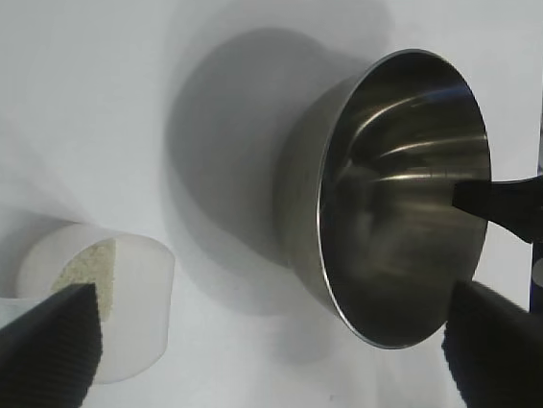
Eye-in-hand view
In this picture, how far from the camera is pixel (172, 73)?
~337 mm.

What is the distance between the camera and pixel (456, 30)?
~508 mm.

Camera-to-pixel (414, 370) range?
~530 mm.

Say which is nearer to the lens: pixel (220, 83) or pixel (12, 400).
Pixel (12, 400).

